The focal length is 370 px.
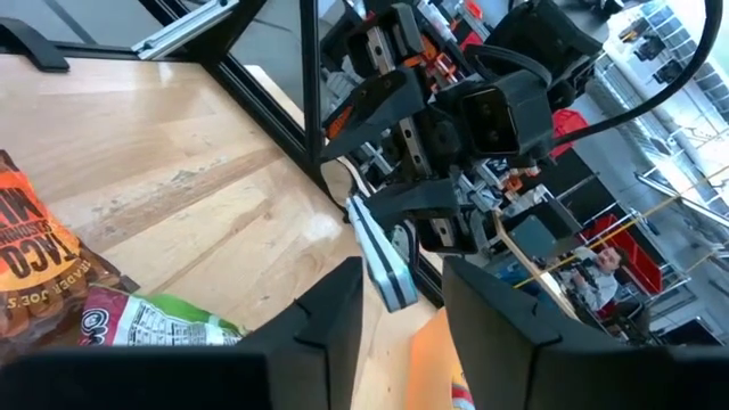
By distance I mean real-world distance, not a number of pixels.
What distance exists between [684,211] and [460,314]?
5380 millimetres

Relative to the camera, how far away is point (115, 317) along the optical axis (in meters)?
0.20

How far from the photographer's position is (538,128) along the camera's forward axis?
23.0 cm

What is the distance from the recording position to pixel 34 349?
0.627ft

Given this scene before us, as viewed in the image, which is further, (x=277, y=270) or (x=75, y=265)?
(x=277, y=270)

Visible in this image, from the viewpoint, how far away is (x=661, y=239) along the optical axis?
14.026 feet

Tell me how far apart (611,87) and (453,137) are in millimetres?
4610

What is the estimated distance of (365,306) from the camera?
44.8 cm

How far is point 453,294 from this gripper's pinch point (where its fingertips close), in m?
0.02

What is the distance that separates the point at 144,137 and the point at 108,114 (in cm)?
3.4

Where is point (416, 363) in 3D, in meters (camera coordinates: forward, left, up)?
(0.426, -0.057, -0.182)

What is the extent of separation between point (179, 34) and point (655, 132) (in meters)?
4.79

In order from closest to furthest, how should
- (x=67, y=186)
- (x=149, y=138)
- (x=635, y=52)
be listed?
(x=67, y=186)
(x=149, y=138)
(x=635, y=52)

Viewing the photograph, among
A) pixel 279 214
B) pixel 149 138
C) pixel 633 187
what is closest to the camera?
pixel 149 138

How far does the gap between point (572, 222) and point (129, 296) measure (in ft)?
7.36

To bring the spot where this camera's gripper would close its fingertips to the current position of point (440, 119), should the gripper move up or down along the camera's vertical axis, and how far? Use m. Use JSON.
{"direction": "up", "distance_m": 0.079}

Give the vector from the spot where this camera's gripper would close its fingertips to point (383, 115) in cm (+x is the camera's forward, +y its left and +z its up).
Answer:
(12.1, 0.0, 7.5)

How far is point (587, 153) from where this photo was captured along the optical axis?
4.23 metres

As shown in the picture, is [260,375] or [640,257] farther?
[640,257]

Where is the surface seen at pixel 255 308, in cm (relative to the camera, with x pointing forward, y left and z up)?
(32.1, 9.7, -8.9)

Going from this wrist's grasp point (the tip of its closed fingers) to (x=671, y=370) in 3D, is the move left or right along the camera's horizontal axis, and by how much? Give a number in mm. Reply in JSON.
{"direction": "right", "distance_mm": 19}

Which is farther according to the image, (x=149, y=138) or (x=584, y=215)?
(x=584, y=215)

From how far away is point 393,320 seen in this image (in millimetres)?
475

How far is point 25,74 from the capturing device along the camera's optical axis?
0.30 metres

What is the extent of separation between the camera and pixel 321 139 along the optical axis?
548mm

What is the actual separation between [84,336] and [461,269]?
0.20 metres

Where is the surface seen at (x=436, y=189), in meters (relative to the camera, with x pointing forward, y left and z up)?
(0.250, -0.047, 0.012)
